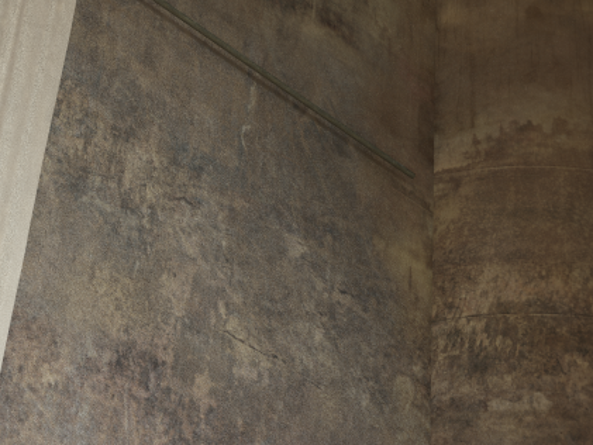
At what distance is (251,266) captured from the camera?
9550mm

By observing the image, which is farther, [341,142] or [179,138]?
[341,142]

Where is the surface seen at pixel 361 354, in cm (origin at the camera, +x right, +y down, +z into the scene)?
(52, 105, 1001)

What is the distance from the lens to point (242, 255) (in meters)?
9.54

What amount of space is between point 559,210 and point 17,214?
17.4 ft

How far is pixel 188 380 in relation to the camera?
8.56 meters

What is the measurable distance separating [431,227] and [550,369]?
1.86m

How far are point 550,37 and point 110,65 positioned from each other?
5017mm

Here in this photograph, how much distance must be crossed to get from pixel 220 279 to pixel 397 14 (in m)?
4.42

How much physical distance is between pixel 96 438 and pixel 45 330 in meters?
0.77

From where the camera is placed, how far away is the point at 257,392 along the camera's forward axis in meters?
8.99

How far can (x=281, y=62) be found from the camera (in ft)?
36.0

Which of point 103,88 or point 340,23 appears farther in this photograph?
point 340,23

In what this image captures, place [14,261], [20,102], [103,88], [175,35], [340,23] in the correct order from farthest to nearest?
[340,23] > [175,35] > [103,88] > [20,102] > [14,261]

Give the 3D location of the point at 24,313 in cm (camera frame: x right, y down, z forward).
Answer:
(-173, 57, 785)

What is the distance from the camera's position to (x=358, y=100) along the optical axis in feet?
37.8

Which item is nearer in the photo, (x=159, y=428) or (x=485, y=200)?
(x=159, y=428)

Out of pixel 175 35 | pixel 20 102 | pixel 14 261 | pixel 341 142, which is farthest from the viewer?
pixel 341 142

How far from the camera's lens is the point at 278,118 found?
10591 mm

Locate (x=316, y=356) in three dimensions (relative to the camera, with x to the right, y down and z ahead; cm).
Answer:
(16, 104, 962)

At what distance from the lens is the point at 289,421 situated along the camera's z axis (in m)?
9.09

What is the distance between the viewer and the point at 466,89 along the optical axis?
1239 centimetres

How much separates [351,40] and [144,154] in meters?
3.25
